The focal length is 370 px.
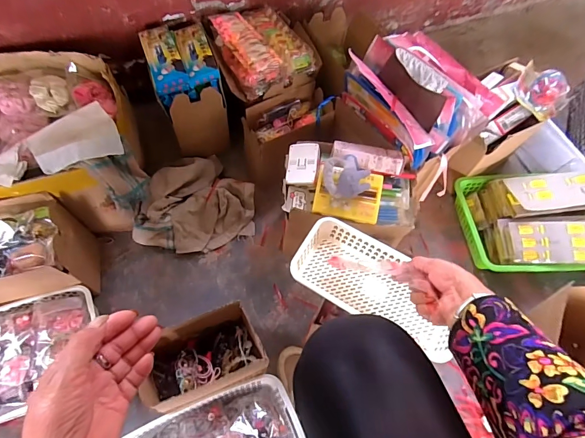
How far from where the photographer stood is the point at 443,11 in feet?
4.255

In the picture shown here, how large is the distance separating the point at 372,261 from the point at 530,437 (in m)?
0.355

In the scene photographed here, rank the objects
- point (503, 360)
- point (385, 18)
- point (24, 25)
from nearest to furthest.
point (503, 360) < point (24, 25) < point (385, 18)

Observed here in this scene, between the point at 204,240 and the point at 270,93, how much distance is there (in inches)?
14.41

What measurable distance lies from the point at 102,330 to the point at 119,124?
0.498 m

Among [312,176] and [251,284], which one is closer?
[312,176]

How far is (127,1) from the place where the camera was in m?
0.787

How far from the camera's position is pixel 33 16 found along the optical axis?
73.5 cm

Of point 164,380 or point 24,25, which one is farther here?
point 24,25

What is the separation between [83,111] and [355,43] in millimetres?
731

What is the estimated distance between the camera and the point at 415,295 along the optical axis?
1.731ft

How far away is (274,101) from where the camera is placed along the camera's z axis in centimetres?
84.2

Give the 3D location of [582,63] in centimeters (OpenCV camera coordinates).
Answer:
(99.2, -53.6, 136.3)

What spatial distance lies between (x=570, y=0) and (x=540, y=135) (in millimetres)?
753

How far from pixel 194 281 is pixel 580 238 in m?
0.835

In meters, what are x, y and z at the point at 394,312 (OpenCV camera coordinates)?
(0.164, 0.153, 0.621)

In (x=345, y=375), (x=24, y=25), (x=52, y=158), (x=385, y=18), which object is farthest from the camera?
(x=385, y=18)

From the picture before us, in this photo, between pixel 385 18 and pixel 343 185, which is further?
pixel 385 18

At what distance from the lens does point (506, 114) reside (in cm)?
83.3

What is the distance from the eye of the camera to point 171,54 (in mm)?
775

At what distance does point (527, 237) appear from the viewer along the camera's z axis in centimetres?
82.5

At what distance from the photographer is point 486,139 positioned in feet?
2.708

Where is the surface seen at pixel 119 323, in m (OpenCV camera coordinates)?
(-0.153, 0.093, 0.312)
